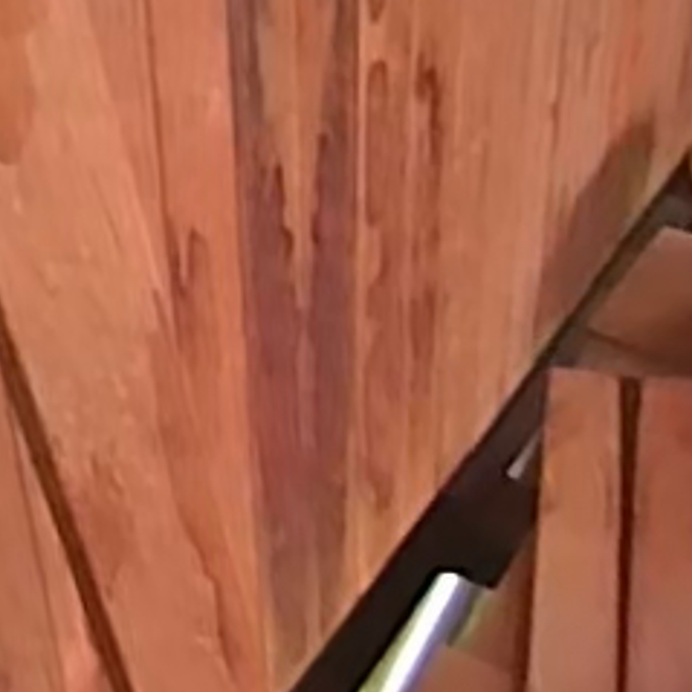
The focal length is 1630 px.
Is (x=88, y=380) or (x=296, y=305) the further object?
(x=296, y=305)

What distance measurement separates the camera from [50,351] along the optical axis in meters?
0.472

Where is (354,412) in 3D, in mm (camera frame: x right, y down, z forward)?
(6, 47, 1140)

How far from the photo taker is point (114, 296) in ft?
1.620

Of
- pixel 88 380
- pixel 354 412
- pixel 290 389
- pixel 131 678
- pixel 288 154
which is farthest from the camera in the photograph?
pixel 354 412

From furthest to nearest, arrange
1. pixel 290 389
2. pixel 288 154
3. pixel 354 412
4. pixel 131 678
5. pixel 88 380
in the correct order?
pixel 354 412 > pixel 290 389 > pixel 288 154 > pixel 131 678 > pixel 88 380

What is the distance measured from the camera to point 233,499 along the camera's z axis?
1007mm

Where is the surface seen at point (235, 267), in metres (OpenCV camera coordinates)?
(-0.061, -0.043, 0.899)

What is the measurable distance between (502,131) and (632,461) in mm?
326

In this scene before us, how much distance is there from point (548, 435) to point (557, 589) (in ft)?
0.561

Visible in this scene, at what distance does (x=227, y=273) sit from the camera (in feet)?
2.925

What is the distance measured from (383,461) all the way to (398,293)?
151 millimetres

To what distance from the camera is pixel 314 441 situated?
3.604 feet

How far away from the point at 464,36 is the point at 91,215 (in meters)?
0.657

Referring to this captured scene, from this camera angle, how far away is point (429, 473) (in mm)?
1341

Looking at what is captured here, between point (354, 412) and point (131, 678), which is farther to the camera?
point (354, 412)

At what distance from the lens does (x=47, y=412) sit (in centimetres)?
47.7

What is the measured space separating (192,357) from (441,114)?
1.020ft

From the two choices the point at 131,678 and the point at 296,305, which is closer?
the point at 131,678

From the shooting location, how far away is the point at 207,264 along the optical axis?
2.868 feet

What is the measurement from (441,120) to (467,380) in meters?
0.301

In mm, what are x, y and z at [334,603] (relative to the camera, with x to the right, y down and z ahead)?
(-9, 194, 1218)

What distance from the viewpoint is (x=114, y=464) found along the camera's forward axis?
509 millimetres
